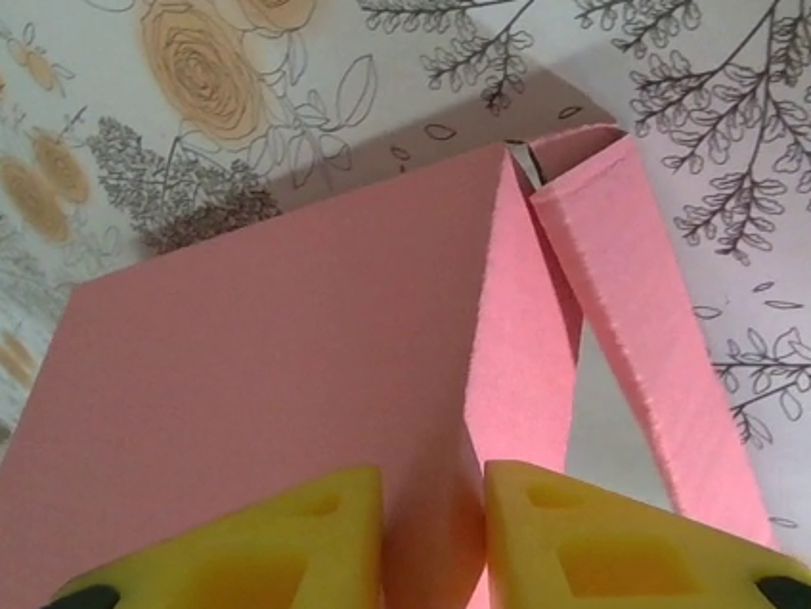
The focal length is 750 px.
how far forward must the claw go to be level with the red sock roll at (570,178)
I'd need a view that shows the red sock roll, and this one doesn't.
Determine the axial distance between the fingertips and the box at (247,389).
1.9 inches
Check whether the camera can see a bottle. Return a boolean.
false
